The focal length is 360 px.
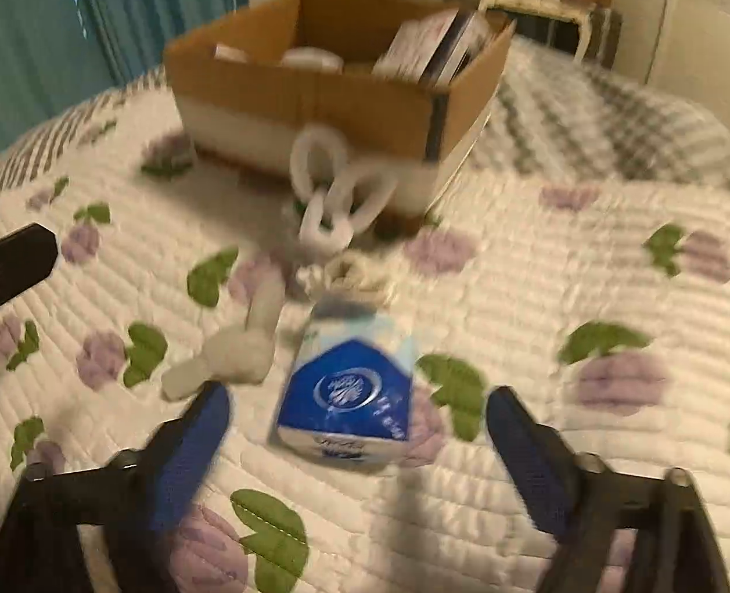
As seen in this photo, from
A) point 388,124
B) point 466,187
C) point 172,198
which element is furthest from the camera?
point 466,187

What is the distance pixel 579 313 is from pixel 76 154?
0.478 meters

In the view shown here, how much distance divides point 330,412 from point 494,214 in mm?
181

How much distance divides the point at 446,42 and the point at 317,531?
0.969 feet

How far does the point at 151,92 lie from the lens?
316mm

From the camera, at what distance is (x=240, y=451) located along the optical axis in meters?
0.149

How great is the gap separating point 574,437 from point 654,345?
2.89 inches

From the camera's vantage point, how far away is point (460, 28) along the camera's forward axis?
0.195m

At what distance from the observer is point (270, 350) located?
17.9 centimetres

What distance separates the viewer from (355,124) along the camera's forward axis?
0.544ft

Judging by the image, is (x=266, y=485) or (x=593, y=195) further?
(x=593, y=195)

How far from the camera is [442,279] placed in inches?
8.19

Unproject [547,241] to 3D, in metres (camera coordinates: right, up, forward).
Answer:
(0.122, 0.036, 0.216)

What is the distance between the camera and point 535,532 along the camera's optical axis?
115 mm

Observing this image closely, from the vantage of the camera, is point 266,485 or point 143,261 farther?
point 143,261

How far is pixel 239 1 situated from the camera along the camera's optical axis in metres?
1.337

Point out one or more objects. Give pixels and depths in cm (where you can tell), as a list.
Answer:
- small white plush (238, 349): 17.7 cm
- white chain-link soft toy (337, 195)
- packet (432, 44): 20.3 cm
- cardboard box (325, 99): 16.0 cm
- checked blanket (592, 102): 27.3 cm

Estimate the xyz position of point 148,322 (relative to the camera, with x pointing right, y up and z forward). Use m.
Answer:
(-0.127, -0.016, 0.183)
